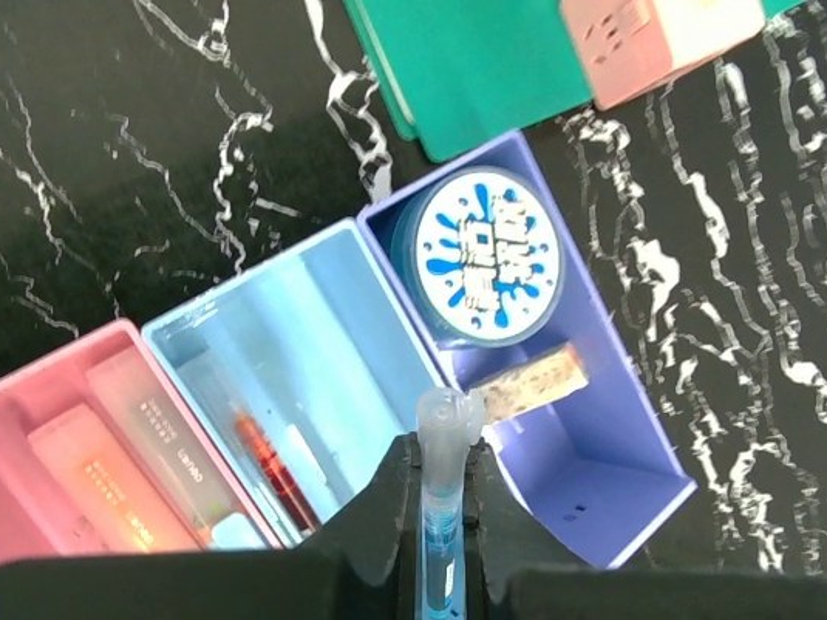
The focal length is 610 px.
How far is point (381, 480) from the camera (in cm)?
11.5
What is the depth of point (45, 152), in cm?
22.1
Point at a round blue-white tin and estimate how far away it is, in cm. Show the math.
Position in the image: (476, 271)
Edges: (439, 183), (526, 338)
Size in pixels = √((526 - 439)² + (338 - 183)²) = 178 px
Actual size ≈ 6.3 cm
Distance from the camera = focal length × actual size / size in pixels = 610 × 6.3 / 178 = 21.6 cm
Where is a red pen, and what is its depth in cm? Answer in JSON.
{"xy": [268, 464], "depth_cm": 24.9}
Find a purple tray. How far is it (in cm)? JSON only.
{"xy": [608, 464], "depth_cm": 30.0}
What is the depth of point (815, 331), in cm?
40.2
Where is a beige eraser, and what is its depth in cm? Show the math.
Position in the image: (534, 379)
Edges: (521, 366), (540, 406)
Size in pixels = √((540 - 521)² + (406 - 366)²) = 44 px
Actual size ≈ 2.1 cm
Distance from the camera = focal length × actual size / size in pixels = 610 × 2.1 / 44 = 29.1 cm
